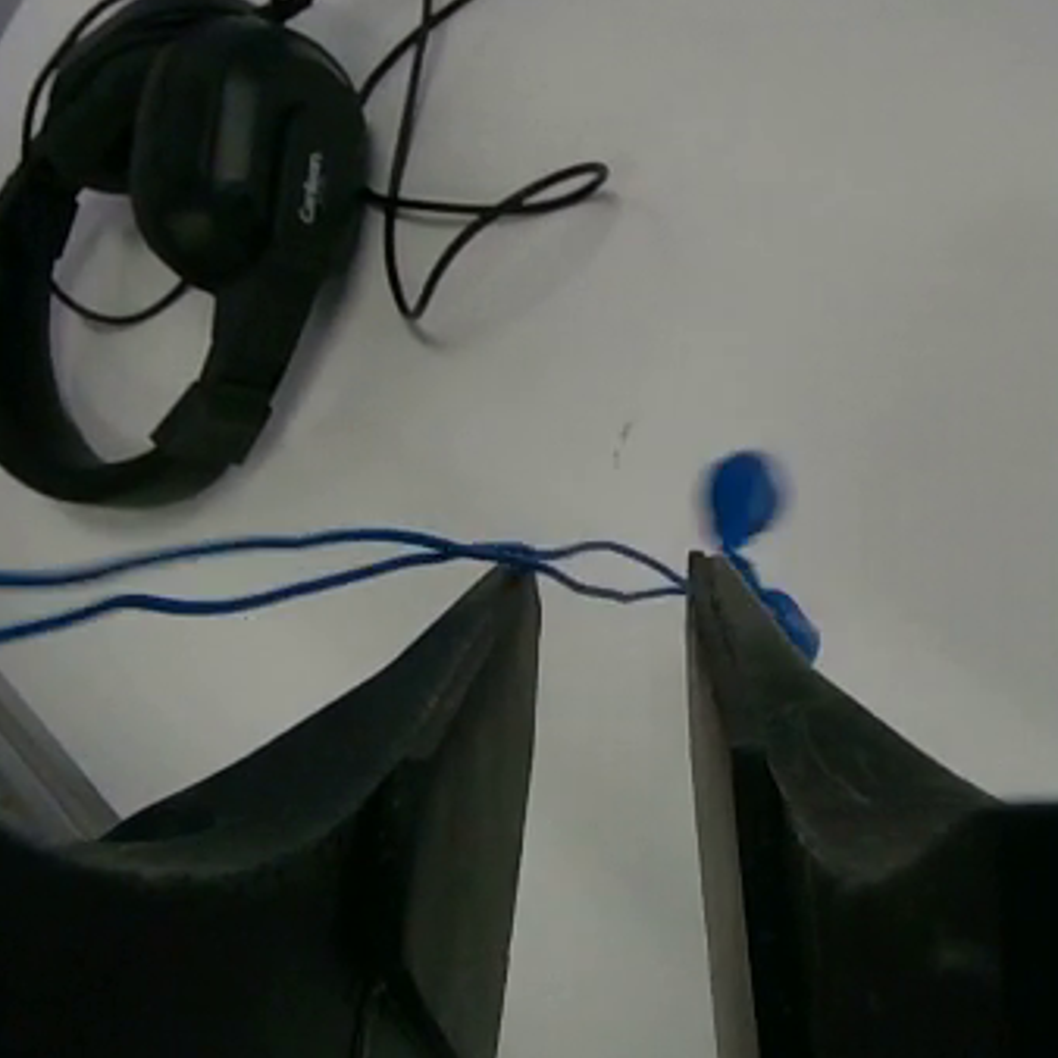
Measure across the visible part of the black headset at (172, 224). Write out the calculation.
True span ≈ 17.3 cm
Edge pixels: (47, 492), (271, 16)
Span in the image = √((271 - 47)² + (492 - 16)²) = 526 px
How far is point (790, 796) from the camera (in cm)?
7.8
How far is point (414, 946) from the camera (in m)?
0.080
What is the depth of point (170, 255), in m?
0.375
